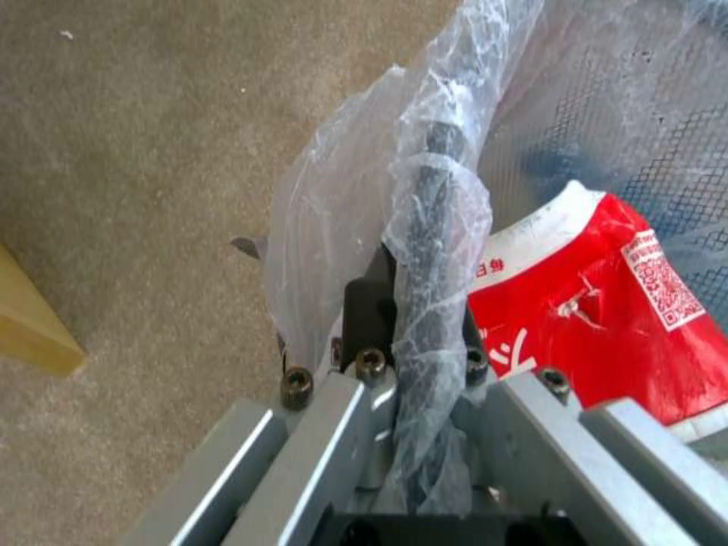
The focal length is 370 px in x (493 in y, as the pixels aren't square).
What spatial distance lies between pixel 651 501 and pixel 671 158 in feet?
0.57

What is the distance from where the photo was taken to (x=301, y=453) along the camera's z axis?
0.07 m

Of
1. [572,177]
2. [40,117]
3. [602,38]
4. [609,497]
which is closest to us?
[609,497]

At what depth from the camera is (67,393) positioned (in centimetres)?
37.1

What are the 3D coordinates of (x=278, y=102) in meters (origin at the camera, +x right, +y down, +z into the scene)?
(-0.117, -0.176, 0.502)

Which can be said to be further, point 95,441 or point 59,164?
point 59,164

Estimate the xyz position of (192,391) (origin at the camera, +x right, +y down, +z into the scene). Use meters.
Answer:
(-0.183, 0.092, 0.390)

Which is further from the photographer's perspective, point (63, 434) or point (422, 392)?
point (63, 434)

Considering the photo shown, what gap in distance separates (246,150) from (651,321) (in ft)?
1.45

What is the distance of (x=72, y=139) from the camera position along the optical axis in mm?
440

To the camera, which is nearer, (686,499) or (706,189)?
(686,499)

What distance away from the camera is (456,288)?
0.10m

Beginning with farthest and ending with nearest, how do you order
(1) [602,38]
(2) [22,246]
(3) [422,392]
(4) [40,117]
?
(4) [40,117] > (2) [22,246] > (1) [602,38] > (3) [422,392]

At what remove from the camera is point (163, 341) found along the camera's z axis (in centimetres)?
39.9

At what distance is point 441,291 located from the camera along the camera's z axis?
3.70 inches

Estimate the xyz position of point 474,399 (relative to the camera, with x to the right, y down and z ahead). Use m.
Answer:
(0.028, 0.024, 0.094)

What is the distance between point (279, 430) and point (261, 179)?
0.42 metres

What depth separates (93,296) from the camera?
0.40 meters

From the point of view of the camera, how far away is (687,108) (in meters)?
0.17

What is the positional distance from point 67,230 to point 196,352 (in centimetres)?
18.3

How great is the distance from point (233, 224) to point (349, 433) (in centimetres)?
40.5

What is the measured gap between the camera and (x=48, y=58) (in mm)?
462

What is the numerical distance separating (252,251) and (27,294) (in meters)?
0.21
